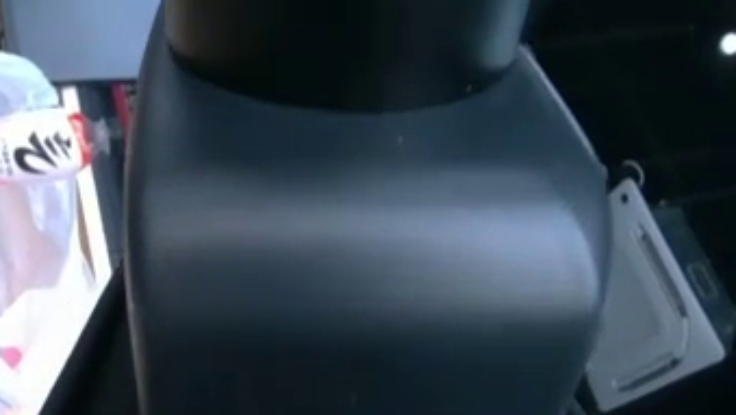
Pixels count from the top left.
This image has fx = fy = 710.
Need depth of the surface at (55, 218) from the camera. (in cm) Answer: 70.0 centimeters
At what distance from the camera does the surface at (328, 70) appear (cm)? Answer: 5.9 centimeters
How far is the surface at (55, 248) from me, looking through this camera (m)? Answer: 0.678 meters
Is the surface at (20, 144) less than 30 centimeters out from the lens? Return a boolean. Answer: false
